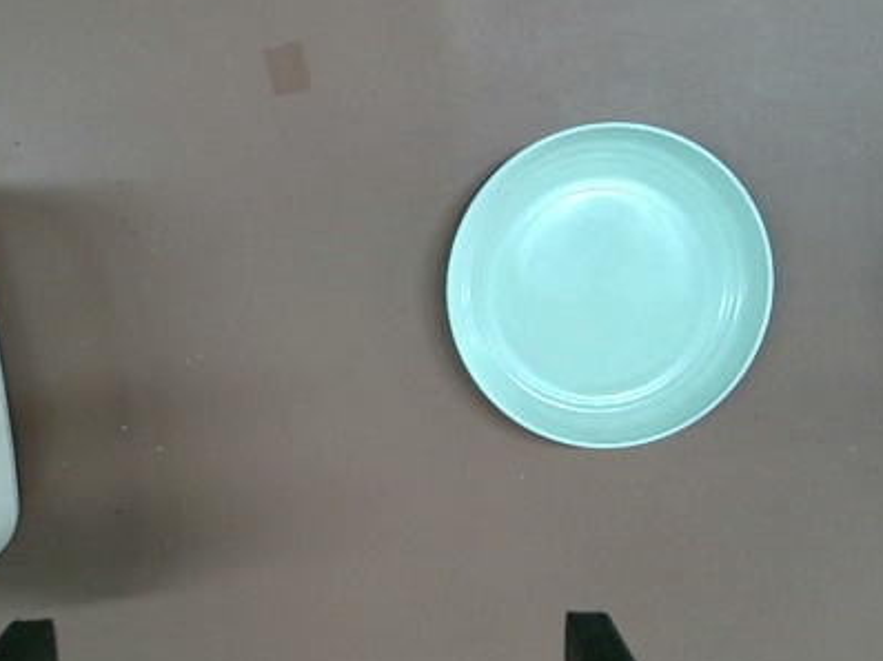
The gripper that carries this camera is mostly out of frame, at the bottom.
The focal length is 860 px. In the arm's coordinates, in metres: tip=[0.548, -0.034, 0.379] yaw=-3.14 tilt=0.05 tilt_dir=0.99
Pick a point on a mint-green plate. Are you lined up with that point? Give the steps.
Mint-green plate: at (611, 285)
Where the gripper would land: (371, 331)
Offset right in the image ≈ 0.150 m
Offset up in the image ≈ 0.029 m
Image right, in the arm's axes = (cos(yaw), sin(yaw)) = (cos(-3.14), sin(-3.14)) = (-1.000, -0.002)
Image up, in the arm's axes = (-sin(yaw), cos(yaw)) = (0.002, -1.000)
Move = offset right · image right + offset up · image up = 0.150 · (-1.000, -0.002) + 0.029 · (0.002, -1.000) = (-0.150, -0.029) m
Target = tip + move = (0.548, -0.034) + (-0.150, -0.029) = (0.398, -0.063) m
Distance to move = √((-0.150)² + (-0.029)²) = 0.153 m
Lined up (within 0.02 m)? 0.153 ≥ 0.02, so no
